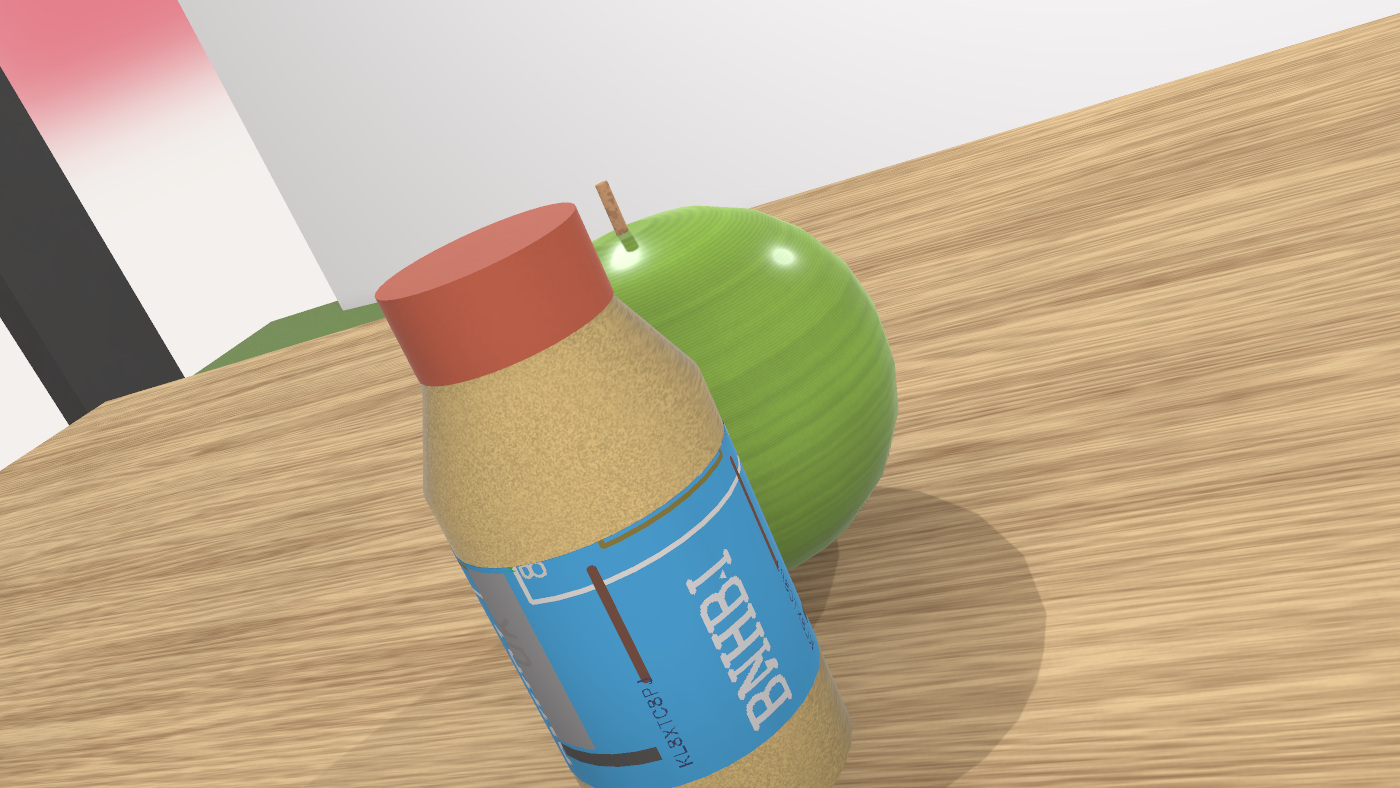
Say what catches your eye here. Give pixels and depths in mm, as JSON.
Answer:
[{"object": "bottle", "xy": [608, 520], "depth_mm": 163}]

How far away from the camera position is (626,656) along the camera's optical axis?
0.17 meters

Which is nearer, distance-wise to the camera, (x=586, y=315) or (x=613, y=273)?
(x=586, y=315)

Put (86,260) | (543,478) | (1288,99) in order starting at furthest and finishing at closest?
(86,260)
(1288,99)
(543,478)

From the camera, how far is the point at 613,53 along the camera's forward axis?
14.864 ft

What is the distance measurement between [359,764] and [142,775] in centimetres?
6.7

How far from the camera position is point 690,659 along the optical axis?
0.564 feet

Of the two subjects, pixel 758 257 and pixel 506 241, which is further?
pixel 758 257

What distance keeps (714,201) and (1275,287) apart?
14.493ft

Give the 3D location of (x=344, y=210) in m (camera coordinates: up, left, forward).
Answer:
(0.828, 1.603, 5.646)

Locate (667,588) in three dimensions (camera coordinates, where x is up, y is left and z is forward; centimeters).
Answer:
(-2.6, 0.4, 16.8)

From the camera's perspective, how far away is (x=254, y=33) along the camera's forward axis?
536.0 cm

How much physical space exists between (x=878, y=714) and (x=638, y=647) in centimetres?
5.0

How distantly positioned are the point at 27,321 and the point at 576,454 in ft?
6.55

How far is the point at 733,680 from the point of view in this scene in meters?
0.17

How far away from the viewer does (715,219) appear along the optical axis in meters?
0.23

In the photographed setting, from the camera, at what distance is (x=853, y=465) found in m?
0.23

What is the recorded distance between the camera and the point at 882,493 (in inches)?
10.41
